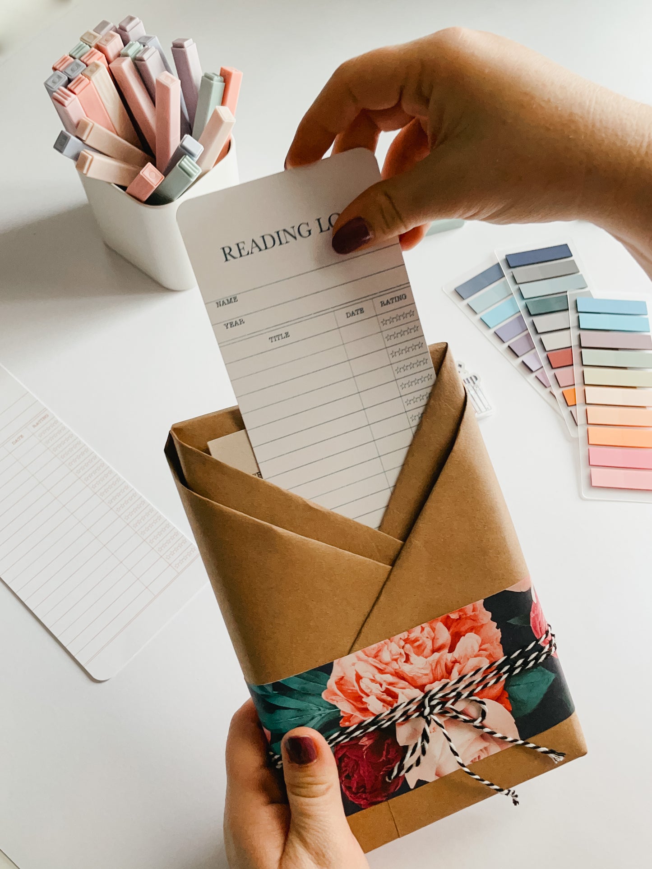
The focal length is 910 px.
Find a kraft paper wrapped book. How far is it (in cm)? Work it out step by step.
Location: (378, 598)
Edges: (225, 410), (524, 779)
Size in pixels = √((524 - 225)² + (779 - 410)²) = 475 px
True size ≈ 19.9 cm
Distance from the camera = focal length × true size / size in pixels = 910 × 19.9 / 475 = 38.1 cm
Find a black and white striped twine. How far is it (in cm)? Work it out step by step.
Location: (444, 708)
Edges: (277, 768), (554, 651)
Size in pixels = √((554 - 277)² + (768 - 651)²) = 301 px
True size ≈ 12.9 cm
Distance from the camera = focal length × true size / size in pixels = 910 × 12.9 / 301 = 39.0 cm
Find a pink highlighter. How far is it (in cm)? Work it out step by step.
Location: (167, 117)
Edges: (162, 171), (168, 72)
Size in pixels = √((168 - 162)² + (171 - 72)²) = 99 px
True size ≈ 5.0 cm
Distance from the camera = focal length × true size / size in pixels = 910 × 5.0 / 99 = 46.0 cm
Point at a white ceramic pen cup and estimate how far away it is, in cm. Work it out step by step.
Location: (153, 224)
Edges: (104, 243), (238, 179)
Size in pixels = √((238 - 104)² + (243 - 179)²) = 148 px
True size ≈ 8.3 cm
Distance from the camera = focal length × true size / size in pixels = 910 × 8.3 / 148 = 51.0 cm
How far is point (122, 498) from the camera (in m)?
0.499
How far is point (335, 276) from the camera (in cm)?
37.8
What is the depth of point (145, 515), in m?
0.496
